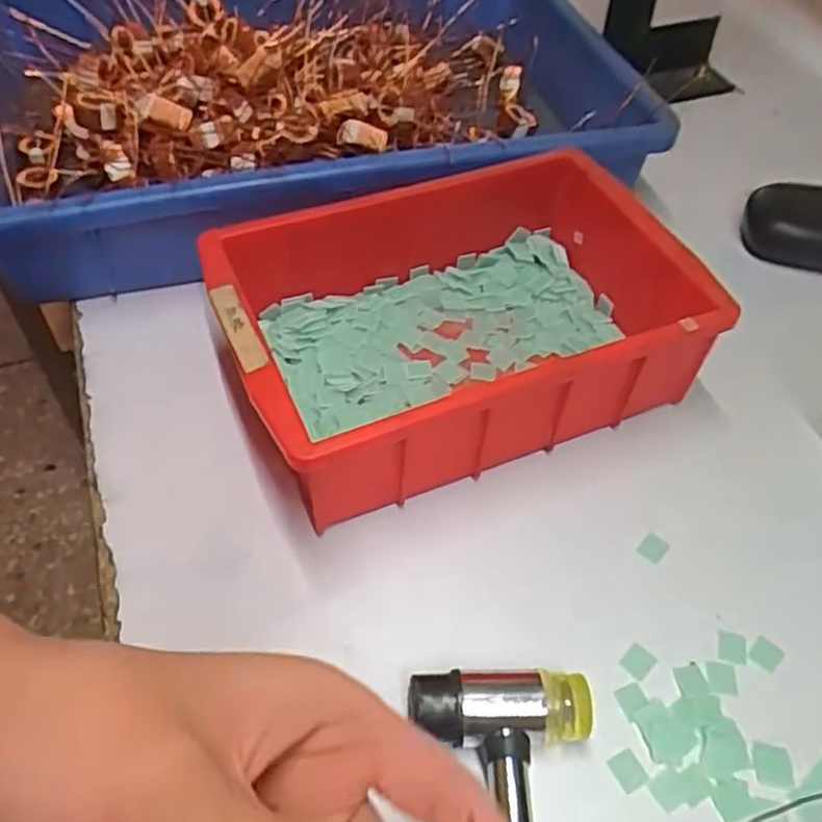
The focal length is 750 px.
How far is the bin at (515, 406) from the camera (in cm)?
33.7
